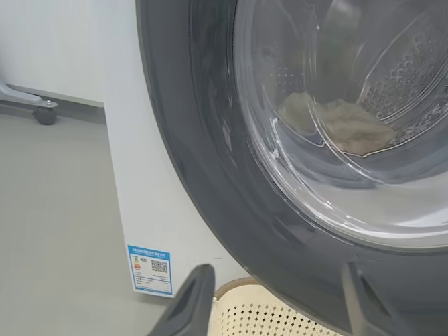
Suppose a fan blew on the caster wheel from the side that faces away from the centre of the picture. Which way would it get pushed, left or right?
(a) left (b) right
(b)
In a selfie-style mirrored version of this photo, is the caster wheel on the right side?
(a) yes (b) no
(a)
